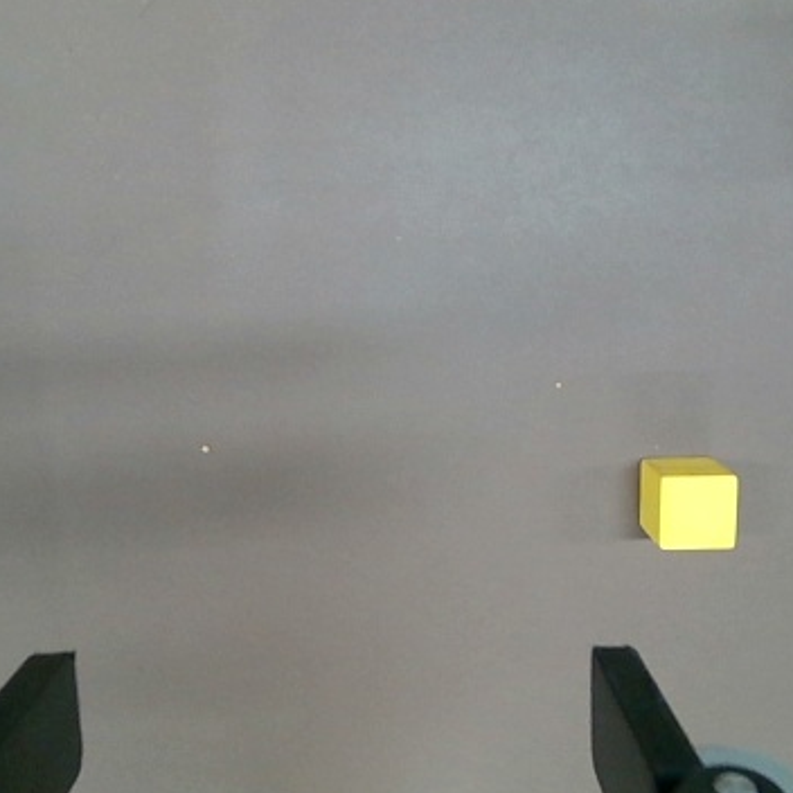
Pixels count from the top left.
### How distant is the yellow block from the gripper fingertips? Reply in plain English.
Close to 44.5 cm.

